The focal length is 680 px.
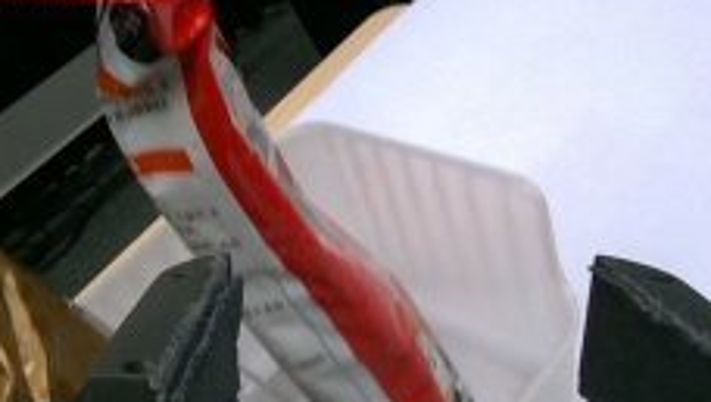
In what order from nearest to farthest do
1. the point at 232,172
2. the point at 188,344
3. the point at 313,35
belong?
1. the point at 188,344
2. the point at 232,172
3. the point at 313,35

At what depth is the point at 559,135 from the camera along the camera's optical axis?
374mm

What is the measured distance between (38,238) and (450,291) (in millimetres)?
1814

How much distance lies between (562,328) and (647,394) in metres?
0.154

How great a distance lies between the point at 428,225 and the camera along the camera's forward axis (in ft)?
0.877

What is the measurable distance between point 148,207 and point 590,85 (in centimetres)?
155.4

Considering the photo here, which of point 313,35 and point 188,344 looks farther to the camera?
point 313,35

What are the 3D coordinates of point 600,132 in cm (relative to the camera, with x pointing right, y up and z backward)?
(13.0, 3.6, -36.5)

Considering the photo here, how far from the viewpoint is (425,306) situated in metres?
0.306

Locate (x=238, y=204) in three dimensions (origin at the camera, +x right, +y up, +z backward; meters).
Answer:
(-0.024, -0.001, -0.142)

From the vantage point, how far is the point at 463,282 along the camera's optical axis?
0.273 meters

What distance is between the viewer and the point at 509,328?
10.56 inches

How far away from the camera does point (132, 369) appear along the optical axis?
70 mm

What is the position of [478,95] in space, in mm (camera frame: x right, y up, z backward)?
(76, 65, -429)

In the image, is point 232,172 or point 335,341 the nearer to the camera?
point 232,172

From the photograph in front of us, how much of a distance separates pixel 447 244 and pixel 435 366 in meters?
0.085

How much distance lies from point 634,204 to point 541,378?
0.138 m

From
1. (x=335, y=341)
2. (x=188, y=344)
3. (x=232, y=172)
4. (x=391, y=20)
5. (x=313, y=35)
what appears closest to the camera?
(x=188, y=344)

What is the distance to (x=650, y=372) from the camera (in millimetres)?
82

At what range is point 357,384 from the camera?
0.568ft

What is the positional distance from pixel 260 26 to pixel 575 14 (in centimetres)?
207.6

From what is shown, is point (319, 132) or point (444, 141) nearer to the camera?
point (319, 132)

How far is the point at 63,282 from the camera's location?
1.658 meters
